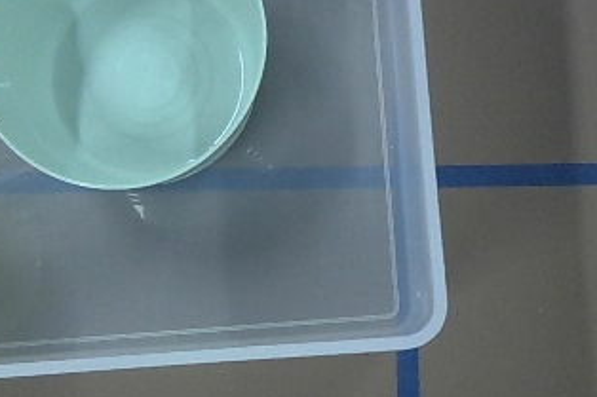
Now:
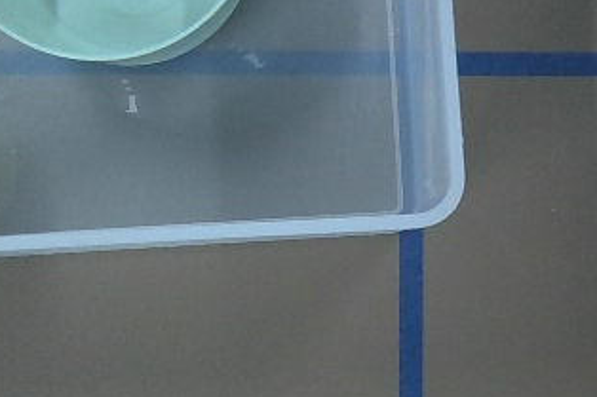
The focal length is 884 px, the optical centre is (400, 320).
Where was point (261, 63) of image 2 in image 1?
[266, 178]
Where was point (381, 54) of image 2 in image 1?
[377, 168]
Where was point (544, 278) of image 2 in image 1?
[533, 374]
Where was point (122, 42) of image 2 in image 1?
[139, 163]
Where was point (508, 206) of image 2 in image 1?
[498, 307]
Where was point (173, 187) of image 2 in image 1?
[186, 295]
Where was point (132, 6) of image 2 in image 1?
[148, 130]
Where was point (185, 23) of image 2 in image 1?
[196, 144]
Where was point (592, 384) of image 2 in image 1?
out of view
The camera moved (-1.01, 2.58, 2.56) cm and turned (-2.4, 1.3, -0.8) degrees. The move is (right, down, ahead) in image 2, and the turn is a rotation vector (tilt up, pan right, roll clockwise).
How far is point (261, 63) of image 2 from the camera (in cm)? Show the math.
Same point in image 1: (266, 178)
Lens distortion: small
With the camera's turn undone = (266, 178) rotated by (2.4, -1.3, 0.8) degrees = (247, 137)
Disparity in y = 137 − 63 = 74 px
Pixels from centre = 137 − 320 = -183 px
Depth = (focal length × move down − pixels from centre × move ahead) / disparity = (884 × 2.58 − (-183) × 2.56) / 74 = (2280.72 − (-468.48)) / 74 = 2749.2 / 74 = 37.2 cm
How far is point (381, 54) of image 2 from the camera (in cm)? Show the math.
Same point in image 1: (377, 168)
Lens distortion: small
With the camera's turn undone = (377, 168) rotated by (2.4, -1.3, 0.8) degrees = (359, 129)
Disparity in y = 129 − 54 = 75 px
Pixels from centre = 129 − 320 = -191 px
Depth = (focal length × move down − pixels from centre × move ahead) / disparity = (884 × 2.58 − (-191) × 2.56) / 75 = (2280.72 − (-488.96)) / 75 = 2769.68 / 75 = 36.9 cm
